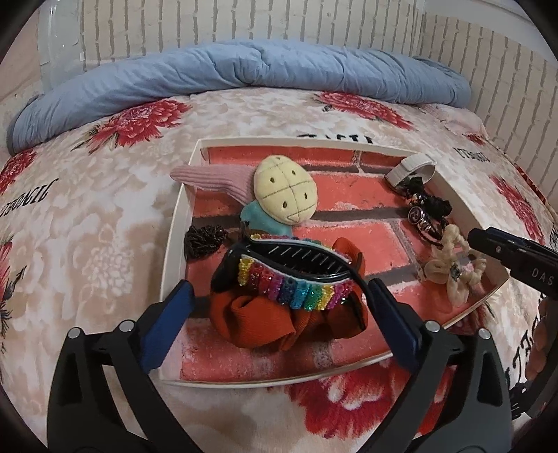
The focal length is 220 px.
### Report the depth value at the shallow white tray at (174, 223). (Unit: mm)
approx. 141 millimetres

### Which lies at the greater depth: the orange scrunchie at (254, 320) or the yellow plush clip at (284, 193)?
the yellow plush clip

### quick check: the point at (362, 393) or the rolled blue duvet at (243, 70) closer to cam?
the point at (362, 393)

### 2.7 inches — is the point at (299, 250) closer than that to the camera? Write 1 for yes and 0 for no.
0

